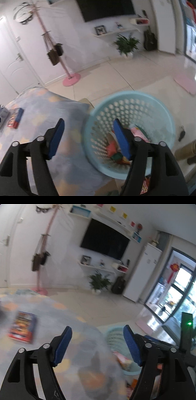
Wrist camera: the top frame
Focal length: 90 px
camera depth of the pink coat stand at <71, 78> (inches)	68
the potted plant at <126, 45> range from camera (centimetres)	139
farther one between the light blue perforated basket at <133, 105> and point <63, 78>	point <63, 78>
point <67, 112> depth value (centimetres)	24
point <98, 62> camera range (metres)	1.84
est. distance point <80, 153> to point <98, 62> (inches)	74
